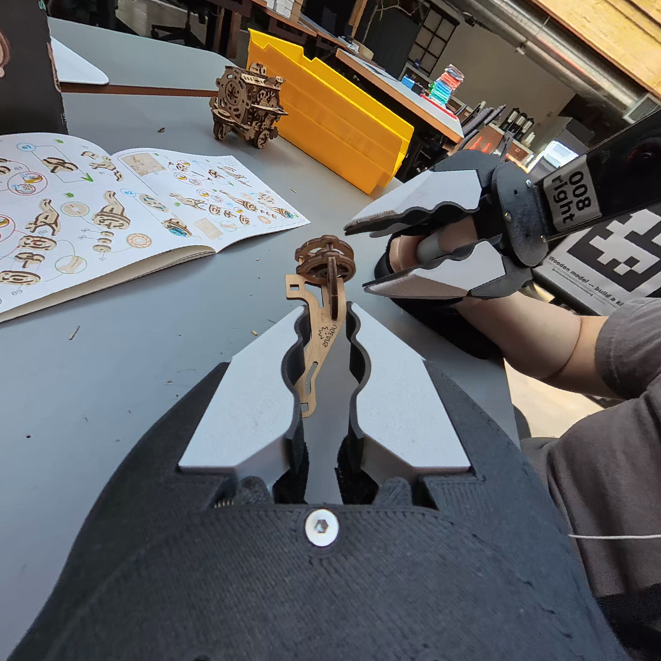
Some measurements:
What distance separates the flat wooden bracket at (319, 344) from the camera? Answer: 0.129 metres
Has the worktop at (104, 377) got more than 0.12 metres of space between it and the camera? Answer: yes
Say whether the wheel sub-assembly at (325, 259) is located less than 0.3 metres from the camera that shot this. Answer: yes
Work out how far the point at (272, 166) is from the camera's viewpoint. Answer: 0.411 metres
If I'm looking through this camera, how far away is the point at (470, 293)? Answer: 0.166 metres
